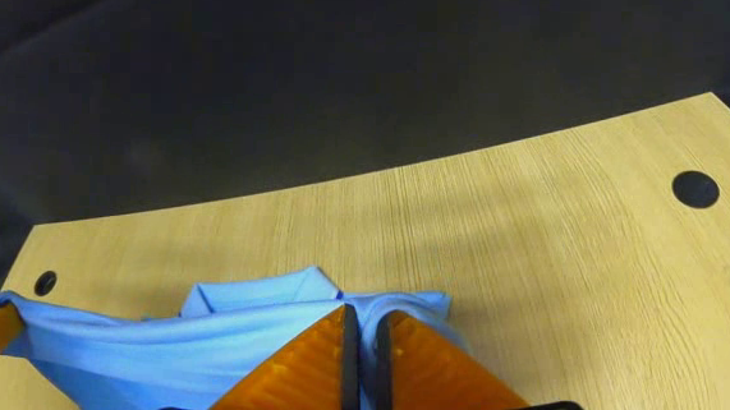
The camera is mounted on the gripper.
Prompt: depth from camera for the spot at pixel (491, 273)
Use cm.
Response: Depth: 32.9 cm.

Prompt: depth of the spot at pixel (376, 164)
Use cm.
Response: 43.0 cm.

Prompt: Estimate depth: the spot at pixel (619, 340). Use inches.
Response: Estimated at 9.9 in.

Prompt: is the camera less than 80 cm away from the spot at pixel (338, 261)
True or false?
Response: true

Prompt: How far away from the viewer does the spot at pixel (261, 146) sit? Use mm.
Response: The depth is 381 mm.

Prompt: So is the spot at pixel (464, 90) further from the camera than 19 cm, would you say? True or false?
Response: true

